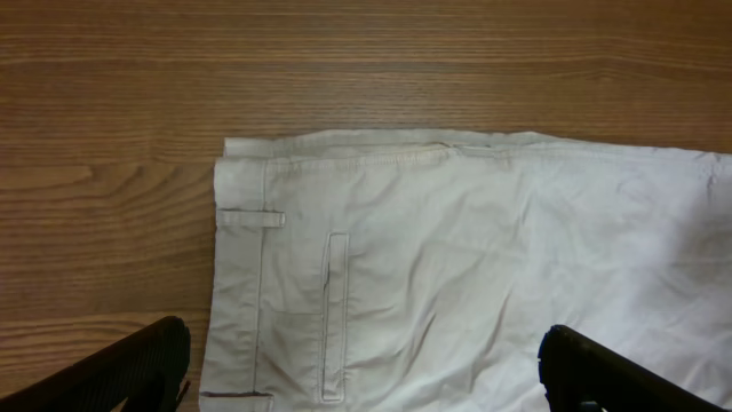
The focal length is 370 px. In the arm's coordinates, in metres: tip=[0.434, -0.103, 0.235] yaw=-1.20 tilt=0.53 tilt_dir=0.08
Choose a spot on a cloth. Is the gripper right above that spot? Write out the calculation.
Cloth: at (418, 244)
Going straight down, the gripper lands at: (321, 257)
Error right in the picture: about 0.087 m
Error up in the picture: about 0.012 m
Picture right, in the arm's axes = (cos(yaw), sin(yaw)) = (cos(-1.20), sin(-1.20)) = (0.362, -0.932)
Picture up, in the arm's axes = (-sin(yaw), cos(yaw)) = (0.932, 0.362)
Move = error right * picture right + error up * picture up = 0.087 * (0.362, -0.932) + 0.012 * (0.932, 0.362) = (0.043, -0.077) m
New position = tip + move = (0.434, -0.103) + (0.043, -0.077) = (0.477, -0.180) m
Distance to move = sqrt(0.043^2 + (-0.077)^2) = 0.088 m
Lined up (within 0.02 m)? 0.088 >= 0.02, so no
